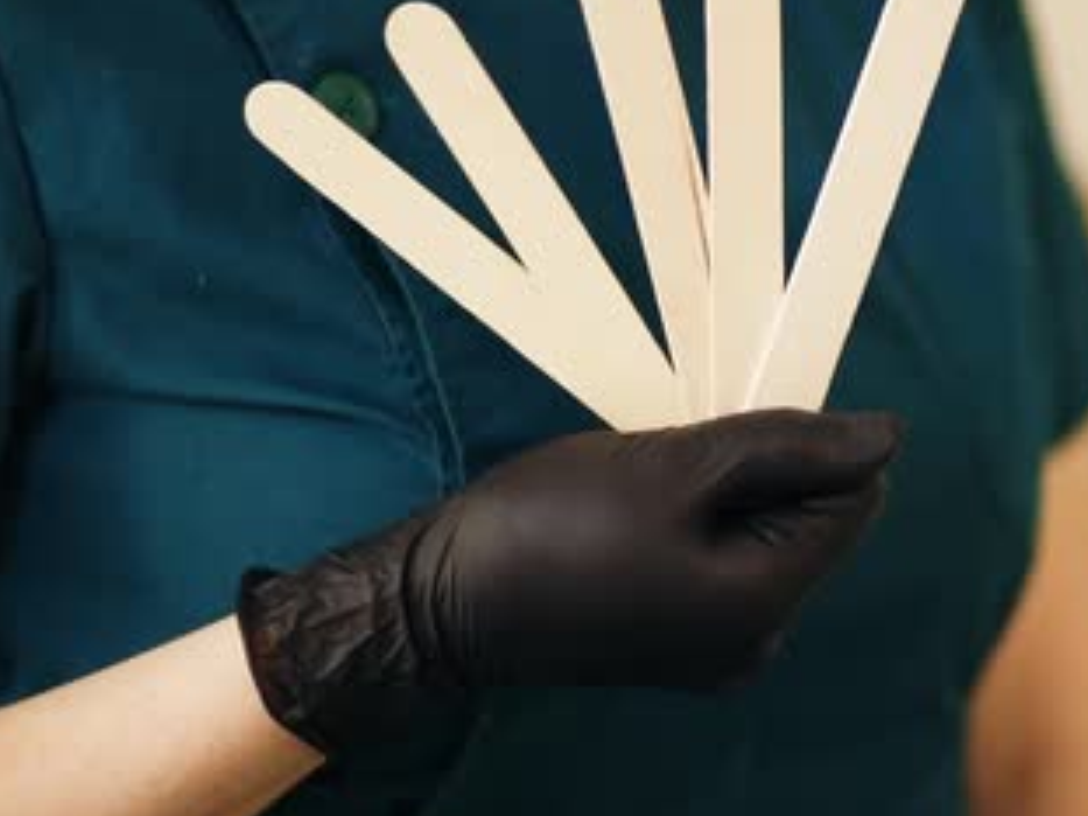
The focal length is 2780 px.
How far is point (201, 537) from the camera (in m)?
0.759
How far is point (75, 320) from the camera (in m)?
0.739
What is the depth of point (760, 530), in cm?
73.5
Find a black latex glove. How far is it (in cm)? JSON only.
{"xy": [575, 572], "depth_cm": 71.6}
